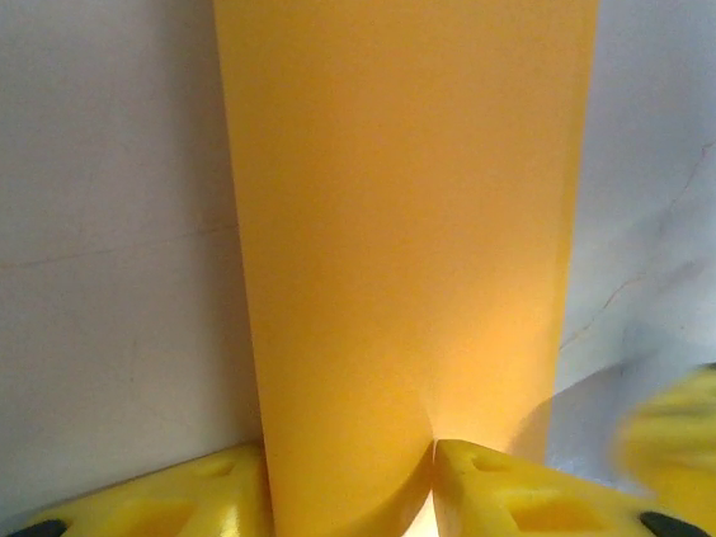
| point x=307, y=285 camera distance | 8.0 centimetres. |
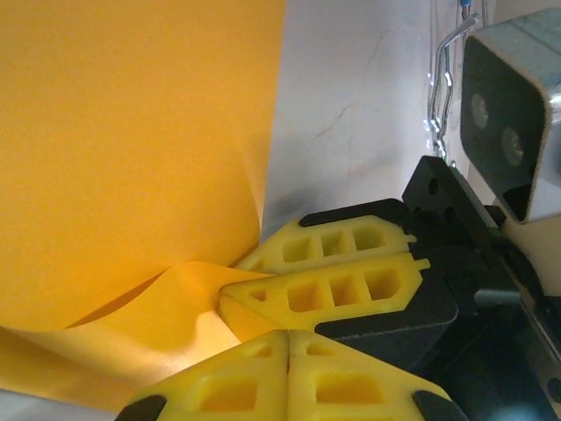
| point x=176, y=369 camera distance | 11.4 centimetres. |
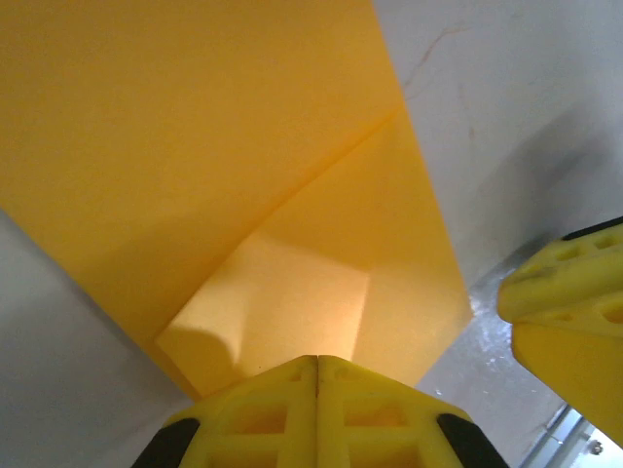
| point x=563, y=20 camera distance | 15.5 centimetres. |
